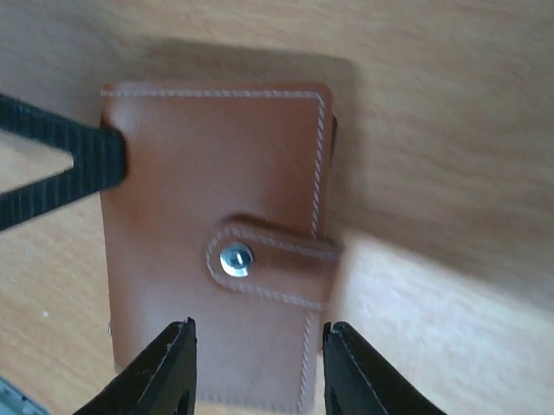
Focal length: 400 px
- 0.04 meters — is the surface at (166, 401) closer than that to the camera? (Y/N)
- N
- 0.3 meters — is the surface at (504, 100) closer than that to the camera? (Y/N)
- Y
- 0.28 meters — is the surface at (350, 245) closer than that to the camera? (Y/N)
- Y
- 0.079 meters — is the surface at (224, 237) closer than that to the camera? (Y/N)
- N
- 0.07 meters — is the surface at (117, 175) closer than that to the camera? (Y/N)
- N
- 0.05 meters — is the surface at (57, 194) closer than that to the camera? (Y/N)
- N
